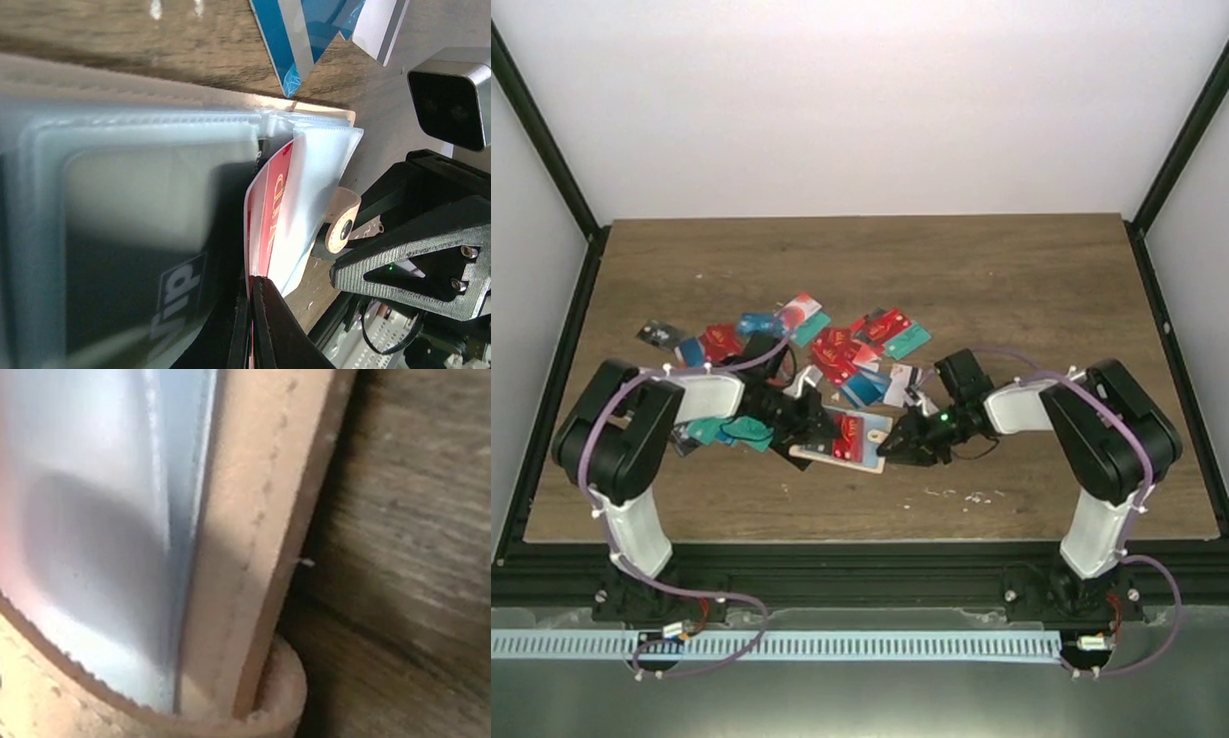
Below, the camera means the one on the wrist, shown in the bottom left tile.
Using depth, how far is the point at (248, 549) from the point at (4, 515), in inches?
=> About 1.8 inches apart.
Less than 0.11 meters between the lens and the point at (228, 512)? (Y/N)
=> Y
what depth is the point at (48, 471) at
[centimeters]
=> It's about 8.3 centimeters away.
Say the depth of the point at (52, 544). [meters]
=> Roughly 0.089 meters.
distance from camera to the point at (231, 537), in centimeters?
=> The depth is 6.5 centimeters.
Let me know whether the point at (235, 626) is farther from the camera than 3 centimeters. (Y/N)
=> Y
